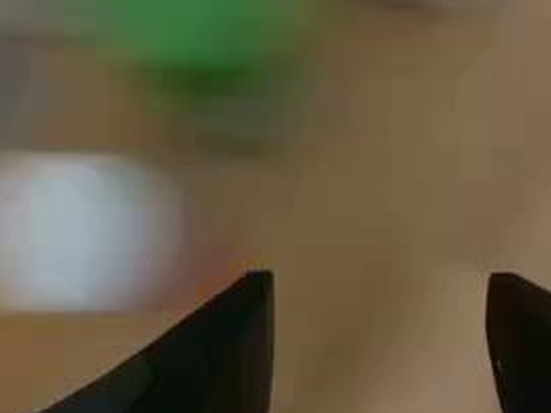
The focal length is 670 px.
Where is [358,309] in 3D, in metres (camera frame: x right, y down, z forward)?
(0.031, 0.037, 0.242)

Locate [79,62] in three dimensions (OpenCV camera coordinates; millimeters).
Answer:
(-74, -55, 258)

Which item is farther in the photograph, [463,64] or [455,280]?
[455,280]

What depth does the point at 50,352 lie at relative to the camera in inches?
9.65

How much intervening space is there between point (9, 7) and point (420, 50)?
0.522ft

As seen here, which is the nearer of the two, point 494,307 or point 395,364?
point 494,307

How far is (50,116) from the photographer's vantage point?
0.256 m

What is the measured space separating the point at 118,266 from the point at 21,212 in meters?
0.042

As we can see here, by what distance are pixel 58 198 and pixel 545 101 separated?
19.7cm

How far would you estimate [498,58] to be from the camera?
23.7 cm

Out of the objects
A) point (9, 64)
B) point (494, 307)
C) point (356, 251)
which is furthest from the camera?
point (9, 64)

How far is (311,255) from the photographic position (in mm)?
240

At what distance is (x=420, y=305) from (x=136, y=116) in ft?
0.436

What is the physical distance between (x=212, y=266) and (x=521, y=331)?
16.6 centimetres

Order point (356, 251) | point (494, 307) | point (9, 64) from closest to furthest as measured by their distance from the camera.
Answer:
point (494, 307), point (356, 251), point (9, 64)

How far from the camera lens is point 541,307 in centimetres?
8.8

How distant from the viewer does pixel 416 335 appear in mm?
264

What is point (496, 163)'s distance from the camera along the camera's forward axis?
26.8 centimetres

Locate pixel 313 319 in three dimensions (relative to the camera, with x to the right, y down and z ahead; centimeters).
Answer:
(1.4, 4.0, 23.9)

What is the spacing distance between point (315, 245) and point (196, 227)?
44 mm

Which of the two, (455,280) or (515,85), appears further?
(455,280)

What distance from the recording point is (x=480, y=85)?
0.238 metres

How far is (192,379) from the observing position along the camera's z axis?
0.070 meters
